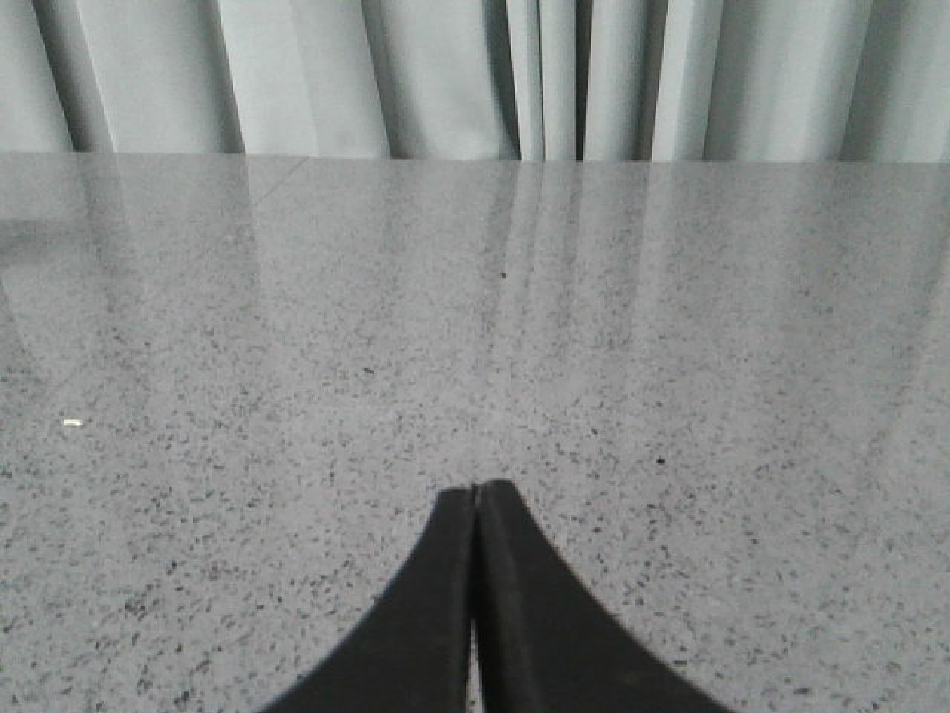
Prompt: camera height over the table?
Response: 16 centimetres

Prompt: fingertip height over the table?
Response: 8 centimetres

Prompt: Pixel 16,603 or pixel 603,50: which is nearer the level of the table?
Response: pixel 16,603

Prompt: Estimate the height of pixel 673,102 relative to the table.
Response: 5 centimetres

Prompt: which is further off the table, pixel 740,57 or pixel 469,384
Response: pixel 740,57

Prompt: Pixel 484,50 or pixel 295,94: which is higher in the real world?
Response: pixel 484,50

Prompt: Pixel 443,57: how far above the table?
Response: 8 centimetres

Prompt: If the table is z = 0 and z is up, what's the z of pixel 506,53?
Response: 8 centimetres

